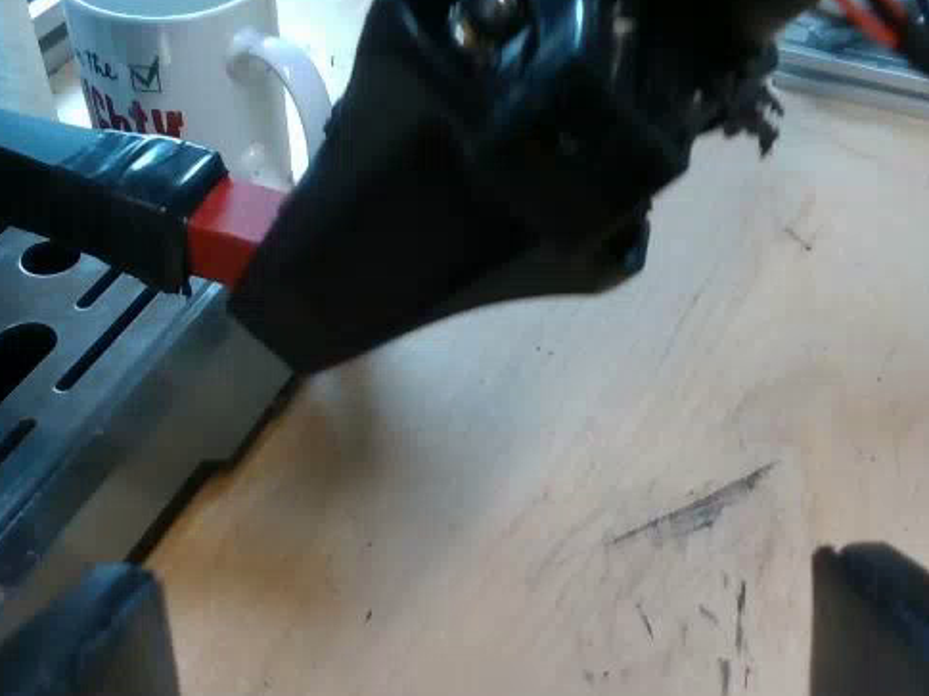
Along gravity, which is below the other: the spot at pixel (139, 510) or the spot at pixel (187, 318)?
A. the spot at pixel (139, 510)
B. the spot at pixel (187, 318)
A.
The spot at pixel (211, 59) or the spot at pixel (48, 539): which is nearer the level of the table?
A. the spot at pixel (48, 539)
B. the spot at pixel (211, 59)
A.
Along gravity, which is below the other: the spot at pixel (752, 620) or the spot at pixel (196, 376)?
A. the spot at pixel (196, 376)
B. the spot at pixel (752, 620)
B.
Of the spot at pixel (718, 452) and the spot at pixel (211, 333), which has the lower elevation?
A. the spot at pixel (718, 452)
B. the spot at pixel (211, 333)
A.
